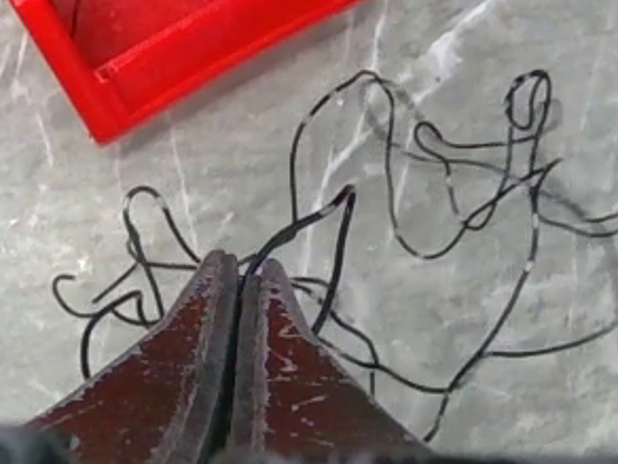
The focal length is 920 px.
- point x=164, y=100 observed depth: 316 mm
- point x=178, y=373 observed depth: 95 mm
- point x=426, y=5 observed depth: 365 mm
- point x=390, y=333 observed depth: 353 mm
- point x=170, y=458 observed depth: 73 mm
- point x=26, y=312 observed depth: 335 mm
